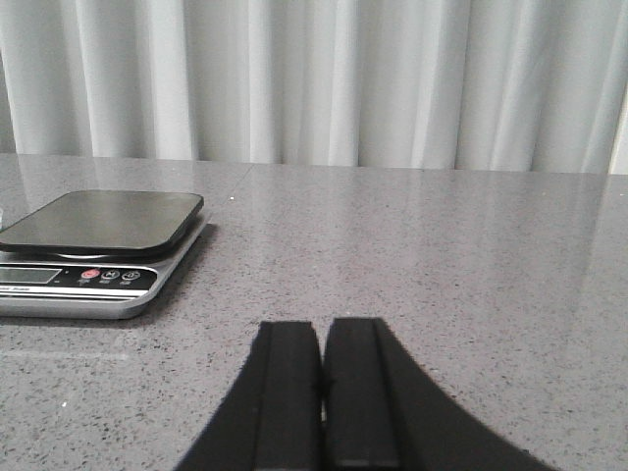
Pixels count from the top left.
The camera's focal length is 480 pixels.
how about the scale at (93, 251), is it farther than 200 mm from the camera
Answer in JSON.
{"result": true}
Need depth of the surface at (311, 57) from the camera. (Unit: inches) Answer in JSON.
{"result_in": 29.8}
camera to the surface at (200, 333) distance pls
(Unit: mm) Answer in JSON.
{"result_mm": 320}
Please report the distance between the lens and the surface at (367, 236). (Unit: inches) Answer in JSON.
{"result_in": 19.4}
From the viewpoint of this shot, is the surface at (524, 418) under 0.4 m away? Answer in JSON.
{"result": true}
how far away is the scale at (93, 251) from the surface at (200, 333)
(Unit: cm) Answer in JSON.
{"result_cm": 11.1}
